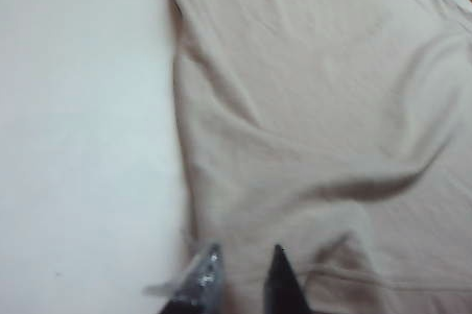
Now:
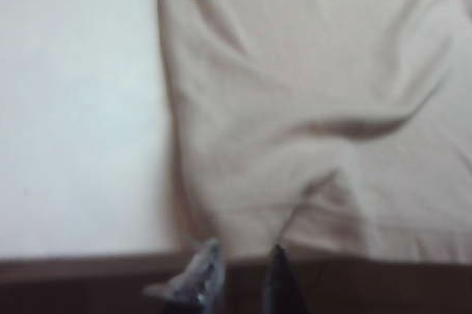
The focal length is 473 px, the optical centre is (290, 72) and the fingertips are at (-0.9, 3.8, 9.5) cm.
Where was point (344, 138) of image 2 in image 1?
[354, 200]
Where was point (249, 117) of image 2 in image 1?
[260, 186]
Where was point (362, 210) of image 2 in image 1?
[377, 272]
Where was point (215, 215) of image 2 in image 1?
[230, 286]
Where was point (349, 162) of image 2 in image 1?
[360, 224]
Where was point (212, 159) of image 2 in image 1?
[226, 230]
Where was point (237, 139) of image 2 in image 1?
[250, 209]
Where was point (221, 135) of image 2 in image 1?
[235, 206]
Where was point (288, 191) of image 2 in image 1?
[301, 258]
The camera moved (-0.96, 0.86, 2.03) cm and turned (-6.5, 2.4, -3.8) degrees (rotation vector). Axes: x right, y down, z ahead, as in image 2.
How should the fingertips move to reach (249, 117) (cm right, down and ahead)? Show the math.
Match in image 1: (260, 186)
Lens distortion: small, but there's too little parallax to triangulate reliably
Depth ≈ 26.8 cm
Right of the camera = (x − centre x) × depth ÷ focal length = (249 − 290) × 26.8 ÷ 473 = -2.3 cm
Down from the camera = (y − centre y) × depth ÷ focal length = (117 − 72) × 26.8 ÷ 473 = 2.5 cm
From the fingertips = (right, down, depth) − fingertips = (-2.3, 2.5, 26.8) − (-0.9, 3.8, 9.5) = (-1.4, -1.3, 17.3) cm
Between the fingers? no
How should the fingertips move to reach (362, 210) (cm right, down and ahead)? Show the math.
Match in image 1: (377, 272)
Lens distortion: small, but there's too little parallax to triangulate reliably
Depth ≈ 27.2 cm
Right of the camera = (x − centre x) × depth ÷ focal length = (362 − 290) × 27.2 ÷ 473 = 4.1 cm
Down from the camera = (y − centre y) × depth ÷ focal length = (210 − 72) × 27.2 ÷ 473 = 7.9 cm
From the fingertips = (right, down, depth) − fingertips = (4.1, 7.9, 27.2) − (-0.9, 3.8, 9.5) = (5.0, 4.1, 17.7) cm
Between the fingers? no
